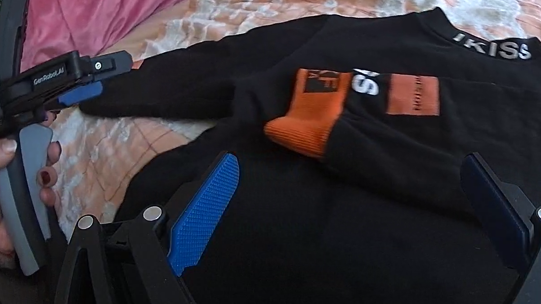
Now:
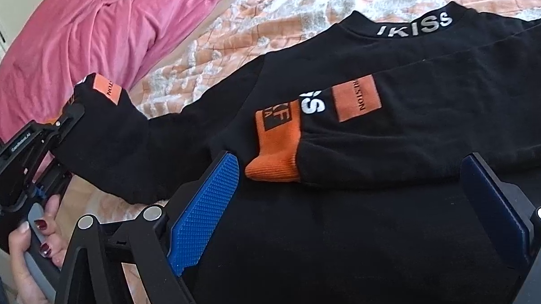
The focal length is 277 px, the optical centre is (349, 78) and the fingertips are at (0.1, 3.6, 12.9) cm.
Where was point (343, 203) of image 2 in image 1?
[361, 205]
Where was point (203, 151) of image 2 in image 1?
[227, 87]
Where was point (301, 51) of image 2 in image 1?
[368, 26]
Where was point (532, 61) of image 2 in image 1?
out of view
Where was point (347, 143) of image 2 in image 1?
[387, 138]
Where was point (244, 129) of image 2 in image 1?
[280, 82]
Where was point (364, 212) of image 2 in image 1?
[381, 223]
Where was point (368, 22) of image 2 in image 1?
[448, 24]
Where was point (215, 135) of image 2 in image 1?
[246, 76]
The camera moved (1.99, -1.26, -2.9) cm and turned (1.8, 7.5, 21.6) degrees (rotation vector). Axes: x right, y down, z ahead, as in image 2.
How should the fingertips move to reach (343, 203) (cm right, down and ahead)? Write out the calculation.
In image 1: (361, 205)
Lens distortion: too large to triangulate
Estimated depth ≈ 18.6 cm
Right of the camera ≈ -0.4 cm
Down from the camera ≈ 9.1 cm
From the fingertips = (right, down, depth) - fingertips = (-0.4, 9.1, 18.6) - (0.1, 3.6, 12.9) = (-0.5, 5.5, 5.7) cm
Is that point where the fingertips would close? no
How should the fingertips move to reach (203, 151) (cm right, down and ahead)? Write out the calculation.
In image 1: (227, 87)
Lens distortion: too large to triangulate
Estimated depth ≈ 24.6 cm
Right of the camera ≈ -14.9 cm
Down from the camera ≈ 7.4 cm
From the fingertips = (right, down, depth) - fingertips = (-14.9, 7.4, 24.6) - (0.1, 3.6, 12.9) = (-15.0, 3.8, 11.7) cm
Is that point where the fingertips would close? no
